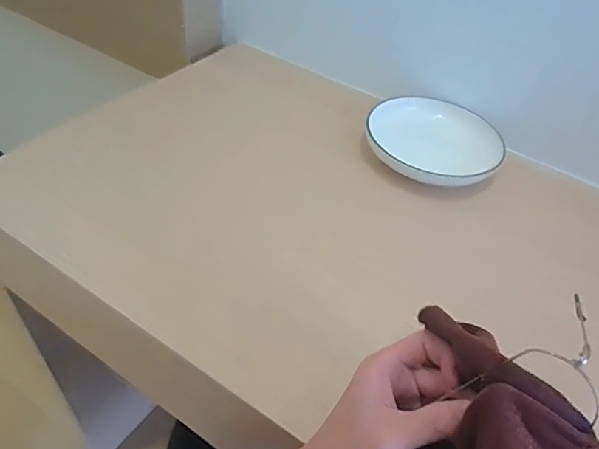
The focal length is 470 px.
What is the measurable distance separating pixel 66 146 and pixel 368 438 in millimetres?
484

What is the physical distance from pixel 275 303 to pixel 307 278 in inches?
2.27

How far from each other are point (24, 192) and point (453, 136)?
1.681 feet

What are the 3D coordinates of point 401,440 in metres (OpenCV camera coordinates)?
(0.059, 0.124, 0.271)

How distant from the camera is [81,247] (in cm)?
60.8

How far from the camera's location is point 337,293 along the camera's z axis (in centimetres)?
68.5

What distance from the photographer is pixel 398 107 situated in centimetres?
61.0

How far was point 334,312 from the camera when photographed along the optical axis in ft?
2.244

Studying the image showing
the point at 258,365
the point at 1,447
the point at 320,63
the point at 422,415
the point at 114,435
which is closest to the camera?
the point at 422,415

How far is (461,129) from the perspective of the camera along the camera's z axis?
1.928 feet

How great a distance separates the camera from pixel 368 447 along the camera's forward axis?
281 millimetres

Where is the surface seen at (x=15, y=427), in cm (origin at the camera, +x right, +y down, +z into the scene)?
(-94.3, 67.7, 159.3)

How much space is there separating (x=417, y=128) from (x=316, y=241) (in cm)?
20.8

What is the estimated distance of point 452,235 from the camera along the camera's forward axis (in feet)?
2.182

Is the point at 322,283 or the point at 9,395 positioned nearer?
the point at 322,283

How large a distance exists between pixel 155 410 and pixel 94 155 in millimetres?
709

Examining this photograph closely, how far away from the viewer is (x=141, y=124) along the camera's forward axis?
63.5cm

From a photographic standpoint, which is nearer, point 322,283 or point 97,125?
point 97,125

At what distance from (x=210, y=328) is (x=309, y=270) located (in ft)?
0.526

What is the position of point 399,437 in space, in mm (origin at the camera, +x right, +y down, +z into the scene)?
(58, 123, 273)

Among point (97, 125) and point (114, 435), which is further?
point (114, 435)

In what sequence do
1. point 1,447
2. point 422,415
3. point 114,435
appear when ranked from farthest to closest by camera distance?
point 1,447 → point 114,435 → point 422,415

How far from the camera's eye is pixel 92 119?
0.605 meters
